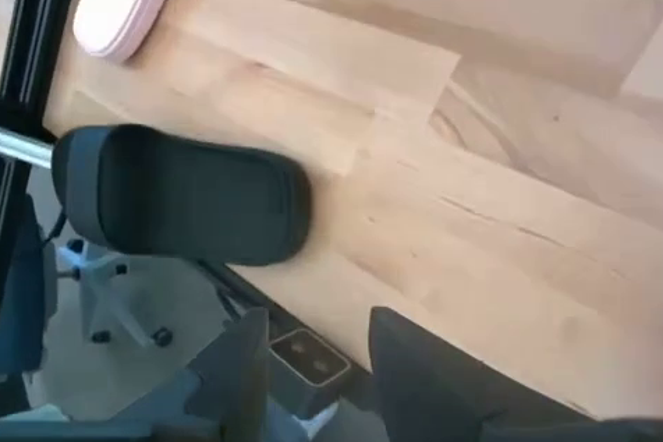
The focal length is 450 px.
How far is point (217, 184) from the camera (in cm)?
32.4
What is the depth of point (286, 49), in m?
0.320
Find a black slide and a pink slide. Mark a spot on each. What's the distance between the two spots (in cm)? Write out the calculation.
Black slide: at (166, 194), depth ≈ 34.8 cm
Pink slide: at (116, 13), depth ≈ 37.8 cm
Offset in the image plane ≈ 16.4 cm
Depth offset = 37.8 - 34.8 = 3.0 cm
Distance = √(offset in the image plane² + depth offset²) = √(16.4² + 3.0²) = 16.7 cm
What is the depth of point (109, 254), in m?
1.669
